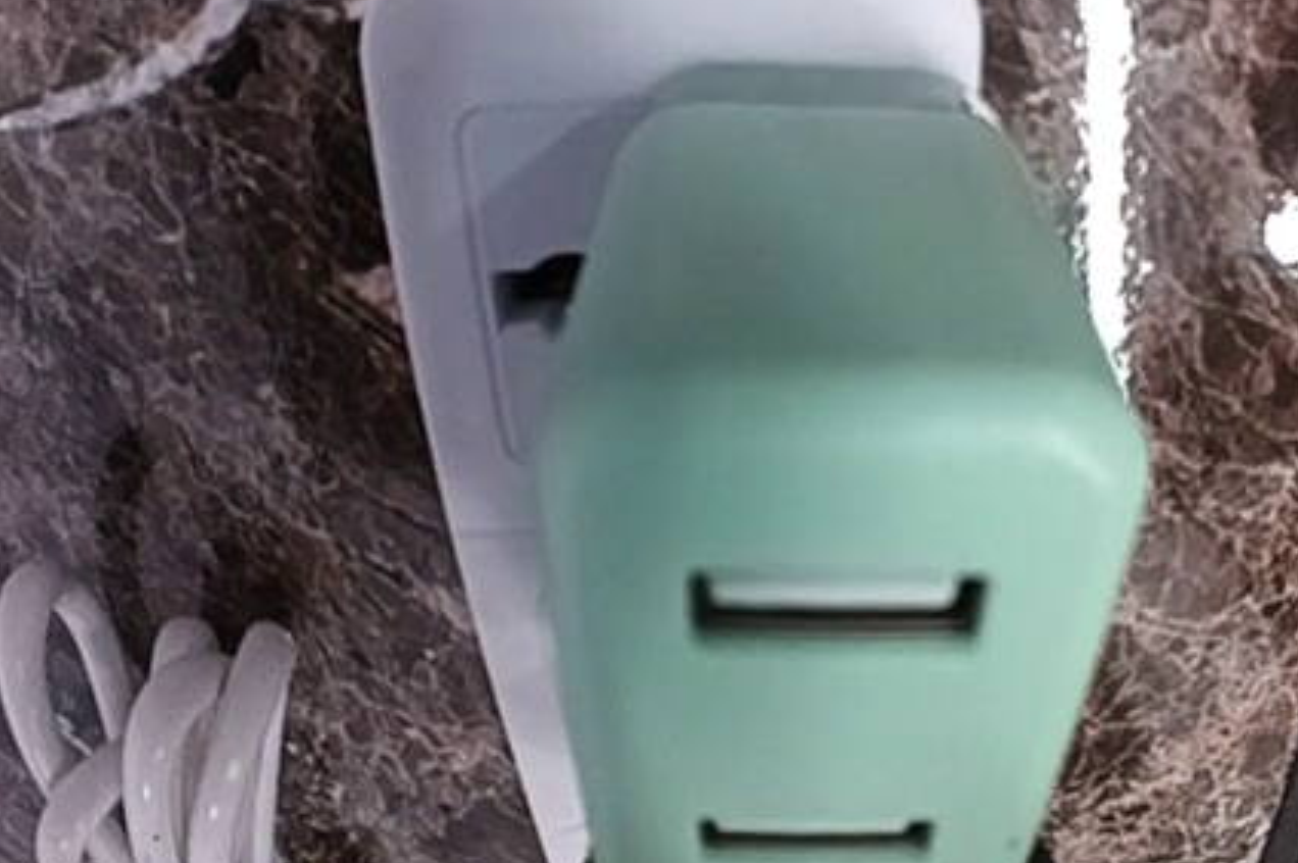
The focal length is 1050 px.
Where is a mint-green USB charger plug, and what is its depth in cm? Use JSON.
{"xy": [840, 463], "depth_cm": 4.3}
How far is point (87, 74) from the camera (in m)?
0.103
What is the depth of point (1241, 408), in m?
0.131
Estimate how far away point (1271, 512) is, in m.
0.140
